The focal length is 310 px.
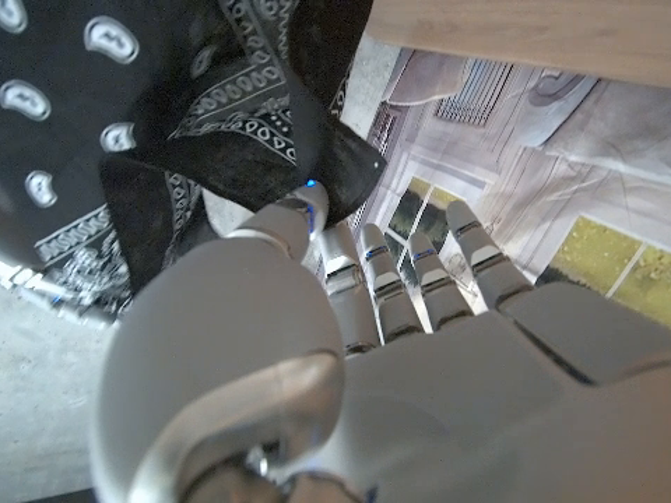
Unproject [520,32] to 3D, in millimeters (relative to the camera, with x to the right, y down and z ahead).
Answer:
(257, -278, 413)

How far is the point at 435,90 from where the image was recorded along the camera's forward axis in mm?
657

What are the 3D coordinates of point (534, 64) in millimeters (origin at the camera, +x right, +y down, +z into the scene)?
(309, -265, 458)

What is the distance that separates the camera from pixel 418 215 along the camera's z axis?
25.46 inches

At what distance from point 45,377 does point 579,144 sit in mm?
1261

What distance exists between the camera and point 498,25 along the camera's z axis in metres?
0.43

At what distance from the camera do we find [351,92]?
0.85 meters

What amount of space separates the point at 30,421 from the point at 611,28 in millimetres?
1411

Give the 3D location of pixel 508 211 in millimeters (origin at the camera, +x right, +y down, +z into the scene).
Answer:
(282, -59, 481)

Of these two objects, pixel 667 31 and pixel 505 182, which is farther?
pixel 505 182

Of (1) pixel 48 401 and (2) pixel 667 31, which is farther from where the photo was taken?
(1) pixel 48 401

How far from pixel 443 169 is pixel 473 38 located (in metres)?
0.20

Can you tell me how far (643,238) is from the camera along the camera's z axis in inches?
12.86

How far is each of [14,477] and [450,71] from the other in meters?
1.51

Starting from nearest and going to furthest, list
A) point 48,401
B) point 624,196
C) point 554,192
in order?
point 624,196 → point 554,192 → point 48,401

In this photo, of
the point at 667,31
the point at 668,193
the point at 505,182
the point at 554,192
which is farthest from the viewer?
the point at 505,182

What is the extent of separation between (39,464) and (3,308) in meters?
0.52

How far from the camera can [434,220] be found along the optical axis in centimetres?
60.8

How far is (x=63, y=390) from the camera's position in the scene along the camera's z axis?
911mm

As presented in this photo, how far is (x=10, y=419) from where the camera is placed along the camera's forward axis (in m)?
0.88

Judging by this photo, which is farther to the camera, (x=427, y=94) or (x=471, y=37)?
(x=427, y=94)

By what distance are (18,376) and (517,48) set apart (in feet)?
4.12

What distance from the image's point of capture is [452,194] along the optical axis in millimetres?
585
